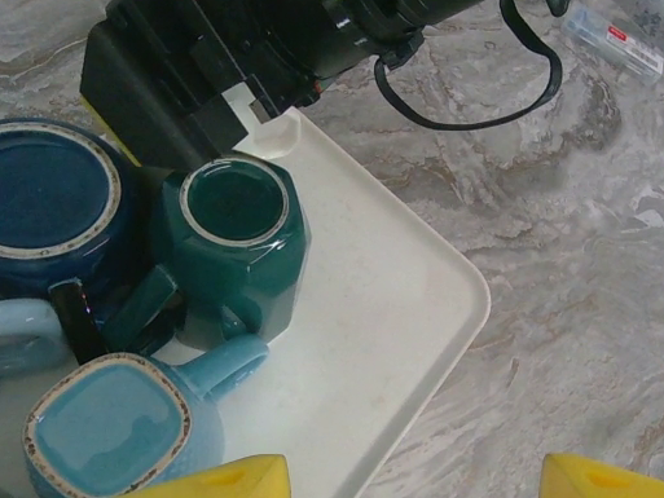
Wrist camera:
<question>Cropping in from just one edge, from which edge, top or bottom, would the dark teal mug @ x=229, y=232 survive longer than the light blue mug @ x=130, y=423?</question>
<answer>bottom</answer>
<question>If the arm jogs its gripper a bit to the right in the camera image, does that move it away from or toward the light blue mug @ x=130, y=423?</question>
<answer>away from</answer>
